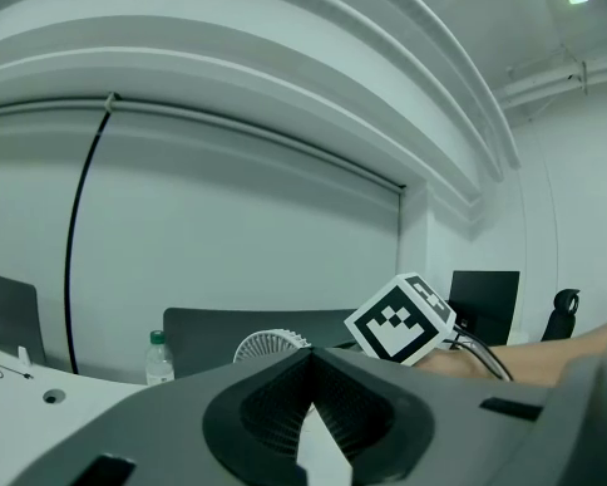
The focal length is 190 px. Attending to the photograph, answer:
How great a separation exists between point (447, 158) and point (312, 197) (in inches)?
41.49

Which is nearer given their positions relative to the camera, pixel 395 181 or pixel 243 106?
pixel 243 106

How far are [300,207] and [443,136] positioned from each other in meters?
1.20

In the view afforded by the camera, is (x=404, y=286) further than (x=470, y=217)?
No

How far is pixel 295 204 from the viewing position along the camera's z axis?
0.91m

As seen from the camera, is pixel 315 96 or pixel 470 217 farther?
pixel 470 217

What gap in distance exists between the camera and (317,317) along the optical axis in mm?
610

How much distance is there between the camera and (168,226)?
65.6 cm

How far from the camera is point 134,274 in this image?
583 millimetres

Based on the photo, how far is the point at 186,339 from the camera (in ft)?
1.37

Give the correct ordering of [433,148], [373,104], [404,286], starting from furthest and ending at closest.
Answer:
[433,148] > [373,104] > [404,286]

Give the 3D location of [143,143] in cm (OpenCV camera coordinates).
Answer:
(-66.9, -42.7, 61.5)

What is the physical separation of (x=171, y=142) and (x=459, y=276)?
1.76m

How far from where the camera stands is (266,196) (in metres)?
0.84

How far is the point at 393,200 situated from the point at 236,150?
1.04 meters

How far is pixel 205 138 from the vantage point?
73.4 centimetres

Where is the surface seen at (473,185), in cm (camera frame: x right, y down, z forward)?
(150.6, -54.0, 131.8)

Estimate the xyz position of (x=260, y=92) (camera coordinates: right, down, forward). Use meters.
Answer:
(-0.172, -0.601, 0.640)

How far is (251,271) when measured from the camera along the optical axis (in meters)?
0.79

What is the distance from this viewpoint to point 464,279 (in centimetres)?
98.4

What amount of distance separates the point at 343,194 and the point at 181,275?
35.08 inches

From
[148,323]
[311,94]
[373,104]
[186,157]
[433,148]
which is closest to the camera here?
[148,323]

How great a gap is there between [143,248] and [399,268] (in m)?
1.40
